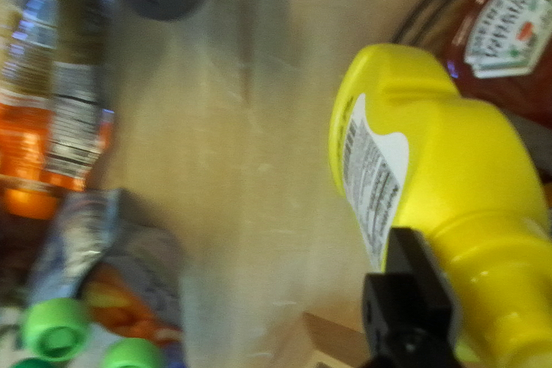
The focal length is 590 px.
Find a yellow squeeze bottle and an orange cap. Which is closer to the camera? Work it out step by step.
Yellow squeeze bottle: at (427, 155), depth: about 16.7 cm
Orange cap: at (29, 203), depth: about 38.5 cm
Comparison: 16.7 < 38.5
Closer: yellow squeeze bottle
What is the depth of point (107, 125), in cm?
39.0
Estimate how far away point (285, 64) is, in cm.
39.4
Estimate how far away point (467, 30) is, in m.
0.305
